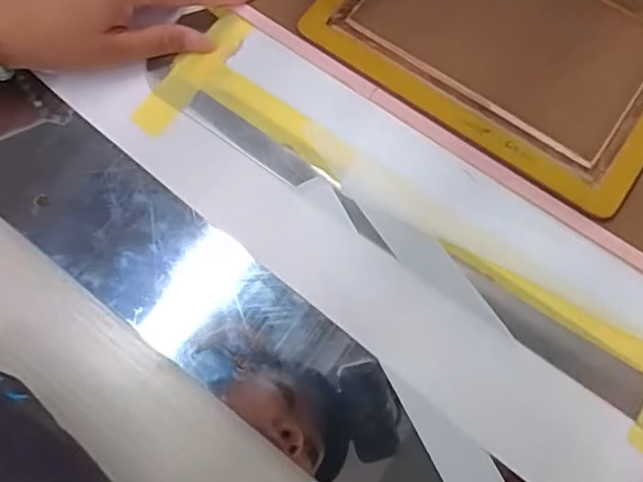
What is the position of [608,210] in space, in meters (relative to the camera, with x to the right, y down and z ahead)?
(0.167, -0.018, 0.324)

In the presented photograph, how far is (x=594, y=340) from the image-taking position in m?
0.315

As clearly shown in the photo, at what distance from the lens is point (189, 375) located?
1.097 feet

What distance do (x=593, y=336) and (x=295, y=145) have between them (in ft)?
0.667

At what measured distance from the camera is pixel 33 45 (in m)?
0.339

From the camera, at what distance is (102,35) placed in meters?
0.345

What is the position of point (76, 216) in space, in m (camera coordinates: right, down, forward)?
(-0.148, -0.016, 0.354)

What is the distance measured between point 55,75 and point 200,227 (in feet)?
0.446

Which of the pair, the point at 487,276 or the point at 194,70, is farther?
the point at 194,70

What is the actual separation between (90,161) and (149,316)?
0.107 meters

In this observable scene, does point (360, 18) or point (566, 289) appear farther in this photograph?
point (360, 18)

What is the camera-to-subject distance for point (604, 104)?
34.0 cm

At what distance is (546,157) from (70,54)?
298 mm

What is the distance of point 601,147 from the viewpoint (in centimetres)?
33.3

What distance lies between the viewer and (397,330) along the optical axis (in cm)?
32.9

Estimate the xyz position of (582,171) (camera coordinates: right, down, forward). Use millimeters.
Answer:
(155, -42, 329)

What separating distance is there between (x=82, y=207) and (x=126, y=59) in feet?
0.322

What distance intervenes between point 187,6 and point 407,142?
0.170m

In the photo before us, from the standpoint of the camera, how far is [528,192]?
331 mm

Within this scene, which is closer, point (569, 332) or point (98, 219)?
point (569, 332)

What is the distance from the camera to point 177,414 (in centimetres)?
33.8
